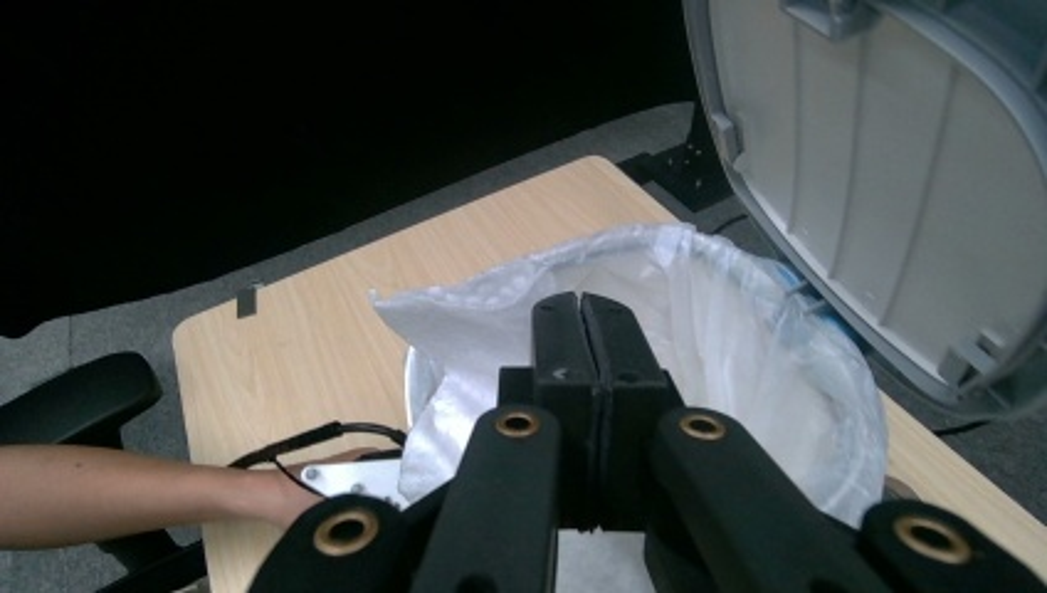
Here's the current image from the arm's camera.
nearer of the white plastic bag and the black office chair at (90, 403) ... the white plastic bag
